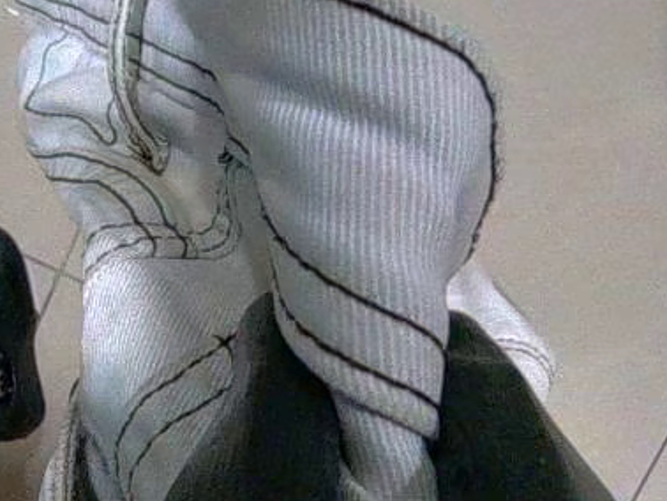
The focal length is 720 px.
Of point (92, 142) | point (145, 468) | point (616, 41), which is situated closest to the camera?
point (145, 468)

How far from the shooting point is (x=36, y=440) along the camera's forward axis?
0.646m

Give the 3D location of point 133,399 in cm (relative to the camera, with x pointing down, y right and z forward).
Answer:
(2.2, -2.9, 10.2)

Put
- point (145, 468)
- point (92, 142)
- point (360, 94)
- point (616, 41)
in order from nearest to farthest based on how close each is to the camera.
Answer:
point (360, 94) < point (145, 468) < point (92, 142) < point (616, 41)

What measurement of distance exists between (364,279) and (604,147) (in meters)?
0.665

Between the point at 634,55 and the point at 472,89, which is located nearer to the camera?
the point at 472,89

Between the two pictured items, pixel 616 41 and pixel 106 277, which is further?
pixel 616 41

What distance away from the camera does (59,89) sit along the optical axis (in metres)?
0.160

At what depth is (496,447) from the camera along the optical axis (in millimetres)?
61

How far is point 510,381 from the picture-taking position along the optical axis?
2.66 inches

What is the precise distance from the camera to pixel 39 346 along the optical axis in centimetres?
64.0

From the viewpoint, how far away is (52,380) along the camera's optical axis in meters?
0.642

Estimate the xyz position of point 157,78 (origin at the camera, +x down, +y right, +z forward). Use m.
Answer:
(-0.033, -0.034, 0.138)

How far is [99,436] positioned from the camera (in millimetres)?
104

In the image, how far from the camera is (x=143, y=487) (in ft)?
0.306

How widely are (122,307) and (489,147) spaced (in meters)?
0.071

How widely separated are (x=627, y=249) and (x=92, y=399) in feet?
2.141

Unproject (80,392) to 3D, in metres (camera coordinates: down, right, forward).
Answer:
(0.023, -0.041, 0.113)

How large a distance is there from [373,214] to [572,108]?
0.651 metres

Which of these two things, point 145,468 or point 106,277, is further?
point 106,277

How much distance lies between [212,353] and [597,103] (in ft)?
2.088

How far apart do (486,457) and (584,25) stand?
668 mm

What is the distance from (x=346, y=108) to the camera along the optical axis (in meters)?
0.061
